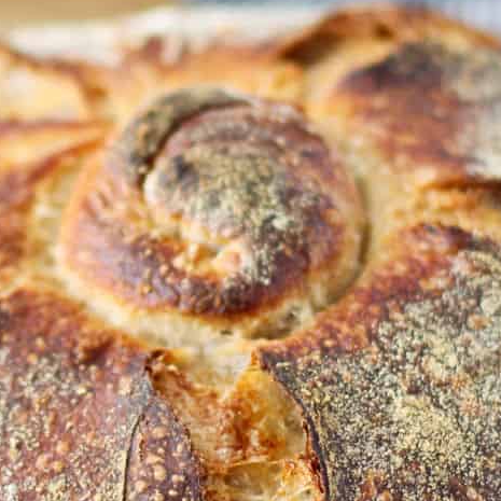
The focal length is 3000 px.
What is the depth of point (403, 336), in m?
0.57
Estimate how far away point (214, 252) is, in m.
0.58
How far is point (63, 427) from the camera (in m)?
0.57
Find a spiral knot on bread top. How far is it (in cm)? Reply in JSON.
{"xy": [218, 213], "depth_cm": 58.6}
